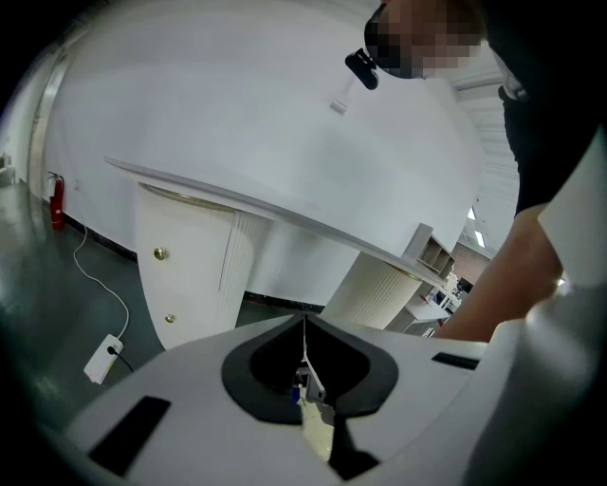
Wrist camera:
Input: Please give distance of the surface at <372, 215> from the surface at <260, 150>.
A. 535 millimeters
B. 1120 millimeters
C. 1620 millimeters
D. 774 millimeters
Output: D
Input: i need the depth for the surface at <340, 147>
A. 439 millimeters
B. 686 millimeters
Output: B
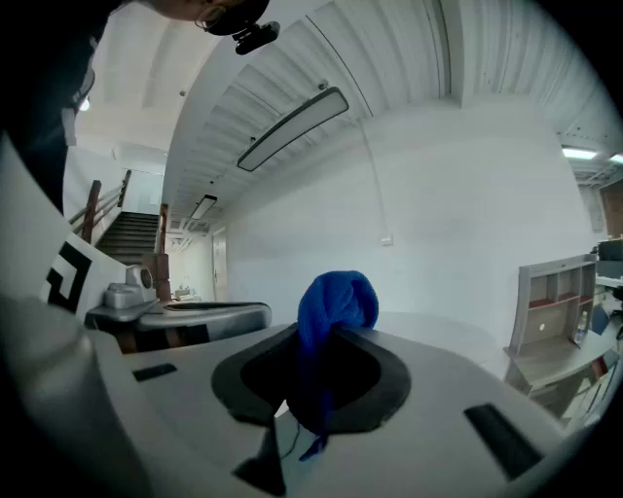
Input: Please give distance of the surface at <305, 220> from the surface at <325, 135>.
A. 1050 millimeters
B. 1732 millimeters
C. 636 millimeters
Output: A
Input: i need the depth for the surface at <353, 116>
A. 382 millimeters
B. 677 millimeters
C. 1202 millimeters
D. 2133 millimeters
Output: C
